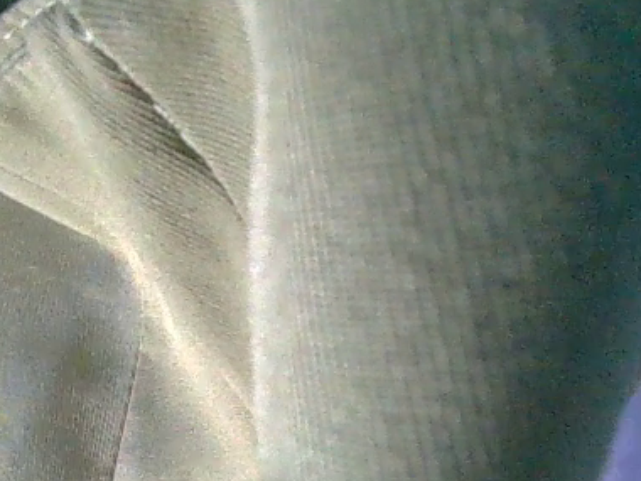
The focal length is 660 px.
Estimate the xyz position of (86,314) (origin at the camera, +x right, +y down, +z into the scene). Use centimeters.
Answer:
(-6.5, 2.1, 18.6)

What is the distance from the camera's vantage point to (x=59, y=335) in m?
0.184

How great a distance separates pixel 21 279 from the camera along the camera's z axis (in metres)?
0.186

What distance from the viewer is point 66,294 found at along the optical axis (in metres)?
0.186

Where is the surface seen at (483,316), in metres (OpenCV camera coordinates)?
(0.013, 0.006, 0.053)

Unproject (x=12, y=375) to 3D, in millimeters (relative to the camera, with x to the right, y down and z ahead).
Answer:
(-85, 37, 182)

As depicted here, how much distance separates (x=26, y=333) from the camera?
18.4 cm

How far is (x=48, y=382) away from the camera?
182mm

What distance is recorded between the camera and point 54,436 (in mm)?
180

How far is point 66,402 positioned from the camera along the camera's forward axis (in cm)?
18.1

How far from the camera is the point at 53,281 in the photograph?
0.186 meters

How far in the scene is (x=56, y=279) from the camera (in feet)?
0.612
